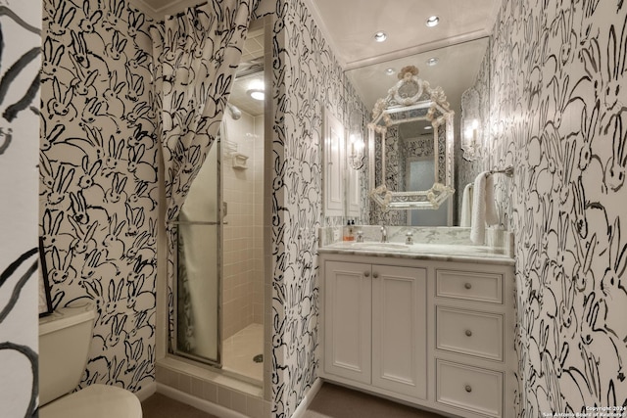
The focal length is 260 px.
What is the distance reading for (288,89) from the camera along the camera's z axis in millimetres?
1427

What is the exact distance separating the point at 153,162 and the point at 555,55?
2.05 m

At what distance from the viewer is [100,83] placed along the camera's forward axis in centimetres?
145

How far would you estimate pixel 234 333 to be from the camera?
8.28 feet

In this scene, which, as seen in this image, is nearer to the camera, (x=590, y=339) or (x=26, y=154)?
(x=26, y=154)

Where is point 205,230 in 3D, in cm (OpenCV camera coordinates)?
(-72, 14, 175)

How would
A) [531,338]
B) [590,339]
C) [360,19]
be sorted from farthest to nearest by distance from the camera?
[360,19], [531,338], [590,339]

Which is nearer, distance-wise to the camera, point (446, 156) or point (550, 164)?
point (550, 164)

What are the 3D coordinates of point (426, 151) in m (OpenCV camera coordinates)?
(0.92, -0.47, 2.14)

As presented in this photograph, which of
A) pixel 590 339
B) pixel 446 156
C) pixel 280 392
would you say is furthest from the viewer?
pixel 446 156

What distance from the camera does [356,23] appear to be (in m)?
1.79

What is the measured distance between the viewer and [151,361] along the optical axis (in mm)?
1696

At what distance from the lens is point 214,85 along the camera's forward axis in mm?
1479

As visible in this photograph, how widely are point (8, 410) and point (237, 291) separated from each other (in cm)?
248

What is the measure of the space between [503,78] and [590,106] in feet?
3.42

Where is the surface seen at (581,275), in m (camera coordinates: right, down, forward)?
(0.71, 0.18, 0.69)

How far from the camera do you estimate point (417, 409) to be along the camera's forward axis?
158 cm

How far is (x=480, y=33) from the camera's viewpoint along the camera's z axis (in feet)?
5.94

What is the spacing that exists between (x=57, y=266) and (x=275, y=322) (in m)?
1.10

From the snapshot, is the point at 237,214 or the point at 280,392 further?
the point at 237,214

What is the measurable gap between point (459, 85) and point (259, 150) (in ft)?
6.44

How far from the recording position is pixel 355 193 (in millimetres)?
2328

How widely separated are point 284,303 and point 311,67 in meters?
1.46
